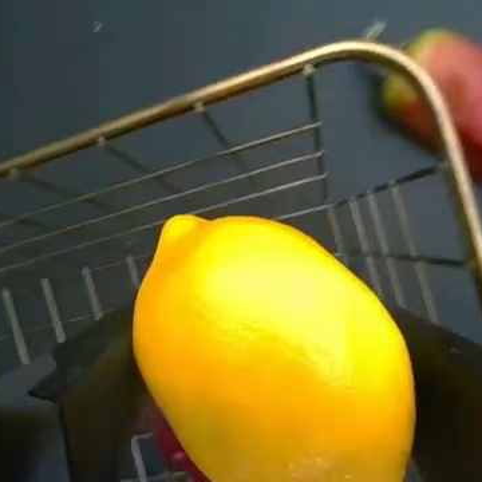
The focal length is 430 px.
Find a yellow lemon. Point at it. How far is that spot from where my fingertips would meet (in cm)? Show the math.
Where the fingertips would meet: pixel (271, 317), depth ≈ 10.9 cm
Yellow lemon: pixel (273, 356), depth ≈ 7.4 cm
Forward = object depth - fingertip depth = 7.4 - 10.9 = -3.5 cm
Right of the fingertips ≈ -0.3 cm
Down from the fingertips ≈ 0.1 cm
Distance = √(forward² + right² + down²) = √((-3.5)² + (-0.3)² + 0.1²) = 3.5 cm
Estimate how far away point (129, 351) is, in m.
0.082
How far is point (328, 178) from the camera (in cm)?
22.3
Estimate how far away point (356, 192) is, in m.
0.220
